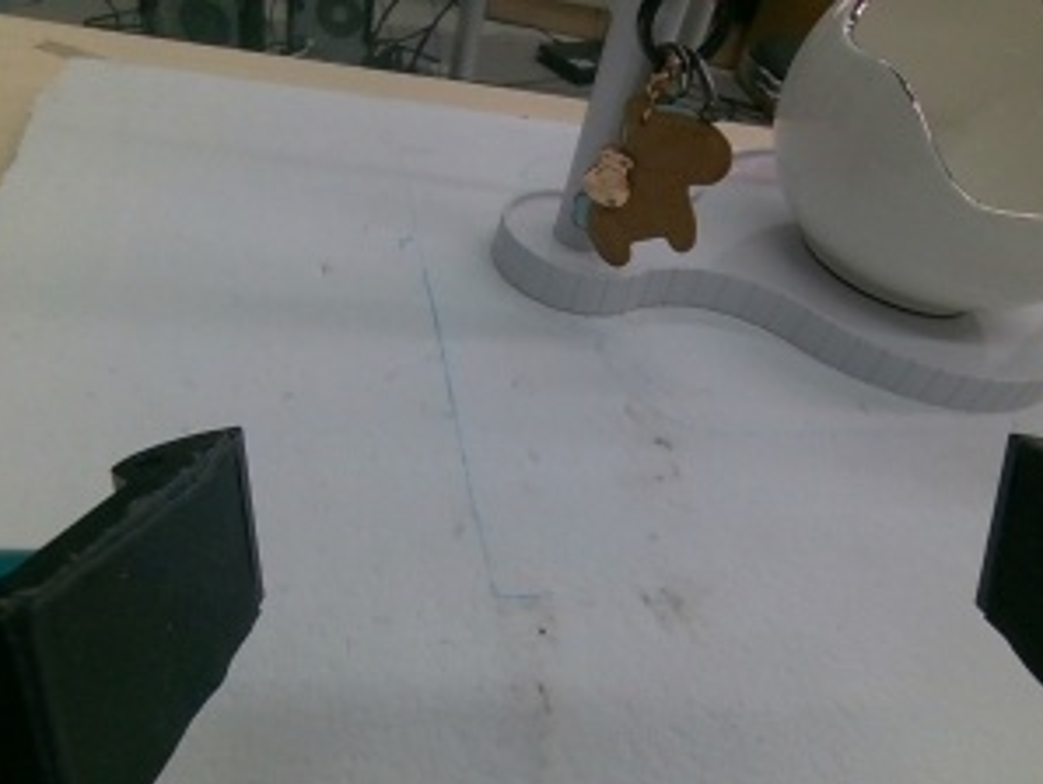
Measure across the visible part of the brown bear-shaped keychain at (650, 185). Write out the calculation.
True size ≈ 5.2 cm
Endpoints: (616, 262), (684, 113)
Size in pixels = √((684 - 616)² + (262 - 113)²) = 164 px
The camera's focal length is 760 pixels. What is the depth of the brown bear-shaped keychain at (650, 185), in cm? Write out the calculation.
Distance = focal length · true size / size in pixels = 760 · 5.2 / 164 = 24.1 cm
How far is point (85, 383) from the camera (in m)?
0.19
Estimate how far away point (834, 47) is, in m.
0.25
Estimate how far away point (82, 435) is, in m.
0.18
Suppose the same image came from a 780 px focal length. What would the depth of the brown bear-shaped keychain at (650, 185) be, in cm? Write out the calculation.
Distance = focal length · true size / size in pixels = 780 · 5.2 / 164 = 24.7 cm
